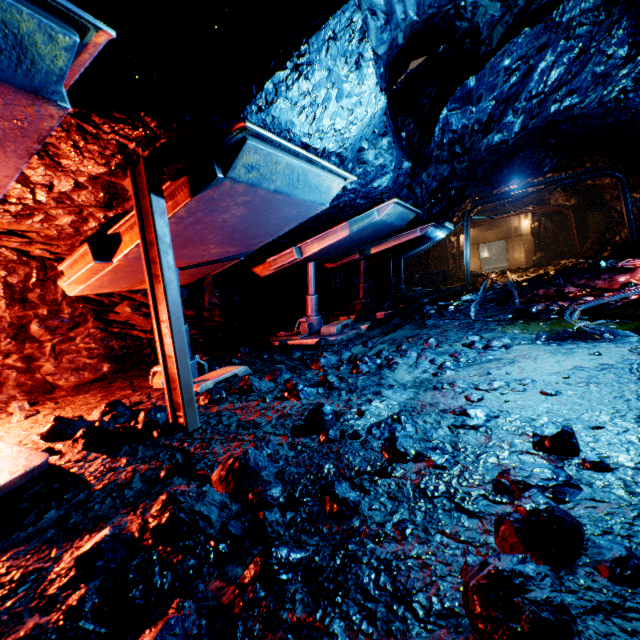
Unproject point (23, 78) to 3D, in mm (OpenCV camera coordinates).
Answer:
(-1257, -1024, 1356)

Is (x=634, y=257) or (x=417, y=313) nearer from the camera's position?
(x=417, y=313)

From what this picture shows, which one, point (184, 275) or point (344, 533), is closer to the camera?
point (344, 533)

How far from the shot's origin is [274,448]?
2.16 metres

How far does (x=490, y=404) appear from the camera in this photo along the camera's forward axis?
2.43 meters

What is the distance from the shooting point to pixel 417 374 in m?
3.60

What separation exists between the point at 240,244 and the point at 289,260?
208cm

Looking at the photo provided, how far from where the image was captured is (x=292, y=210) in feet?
11.0

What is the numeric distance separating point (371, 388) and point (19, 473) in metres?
2.61

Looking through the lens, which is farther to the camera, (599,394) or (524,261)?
(524,261)

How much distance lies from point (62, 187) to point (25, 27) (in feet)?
4.49

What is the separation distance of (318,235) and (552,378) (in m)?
4.01

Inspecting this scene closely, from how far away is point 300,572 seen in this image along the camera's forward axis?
4.17 ft

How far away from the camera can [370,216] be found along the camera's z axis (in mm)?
5129

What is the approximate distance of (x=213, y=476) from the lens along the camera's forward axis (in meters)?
1.84

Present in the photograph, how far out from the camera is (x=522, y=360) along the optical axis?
3420 millimetres

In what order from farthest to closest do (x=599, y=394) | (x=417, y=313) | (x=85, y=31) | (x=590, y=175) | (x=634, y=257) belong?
(x=590, y=175)
(x=634, y=257)
(x=417, y=313)
(x=599, y=394)
(x=85, y=31)

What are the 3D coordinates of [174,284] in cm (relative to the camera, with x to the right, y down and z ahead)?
(-109, -27, 240)

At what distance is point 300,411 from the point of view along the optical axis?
8.84 feet

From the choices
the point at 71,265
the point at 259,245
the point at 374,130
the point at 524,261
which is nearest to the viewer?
the point at 71,265

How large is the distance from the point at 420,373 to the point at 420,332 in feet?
8.07

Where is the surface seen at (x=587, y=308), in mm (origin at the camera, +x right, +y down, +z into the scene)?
(4771, -205, 5707)

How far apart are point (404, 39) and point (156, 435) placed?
214 inches
